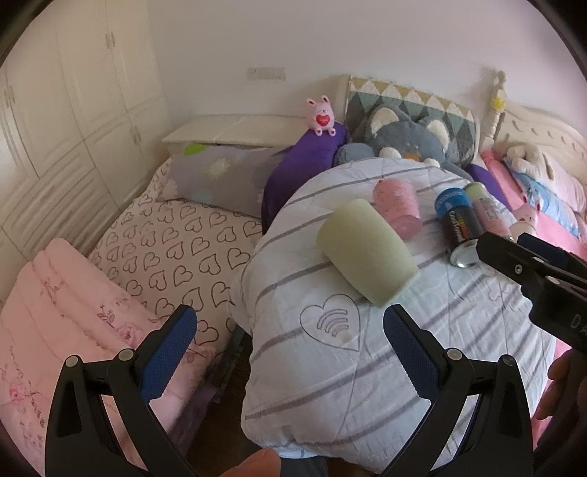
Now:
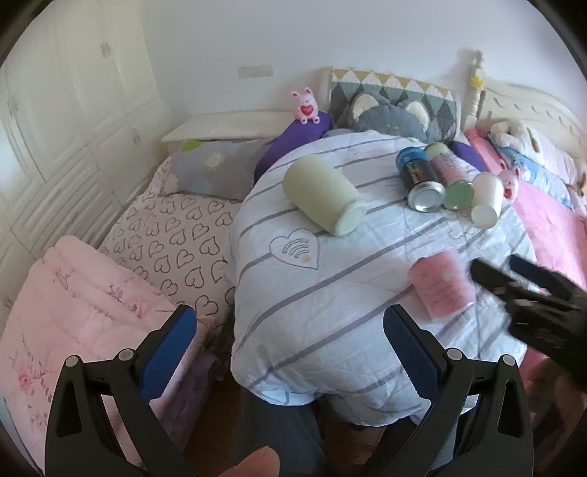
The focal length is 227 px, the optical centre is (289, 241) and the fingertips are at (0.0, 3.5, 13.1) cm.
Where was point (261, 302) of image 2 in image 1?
[290, 386]
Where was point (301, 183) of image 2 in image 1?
[344, 240]
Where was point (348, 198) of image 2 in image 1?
[405, 271]
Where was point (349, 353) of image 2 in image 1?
[388, 441]
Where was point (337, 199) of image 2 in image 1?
[391, 270]
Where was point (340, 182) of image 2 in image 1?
[394, 247]
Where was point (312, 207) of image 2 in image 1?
[355, 272]
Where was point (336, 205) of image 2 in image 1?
[390, 278]
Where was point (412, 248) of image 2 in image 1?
[455, 316]
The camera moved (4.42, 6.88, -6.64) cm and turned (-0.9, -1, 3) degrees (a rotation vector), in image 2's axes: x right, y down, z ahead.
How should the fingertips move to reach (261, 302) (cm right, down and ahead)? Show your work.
Same point in image 1: (290, 386)
Lens distortion: too large to triangulate
Depth by eye ≈ 25.4 cm
Right of the camera ≈ -3.2 cm
Down from the camera ≈ 7.0 cm
From the fingertips = (right, down, depth) − fingertips = (-3.2, 7.0, 25.4) − (0.0, 3.5, 13.1) = (-3.2, 3.5, 12.3) cm
Between the fingers? no
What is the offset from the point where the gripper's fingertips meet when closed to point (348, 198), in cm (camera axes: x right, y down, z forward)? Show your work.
Same point in image 1: (405, 271)
Lens distortion: too large to triangulate
Depth by eye ≈ 25.8 cm
Right of the camera ≈ 7.0 cm
Down from the camera ≈ -5.0 cm
From the fingertips = (right, down, depth) − fingertips = (7.0, -5.0, 25.8) − (0.0, 3.5, 13.1) = (7.0, -8.5, 12.7) cm
Between the fingers? no
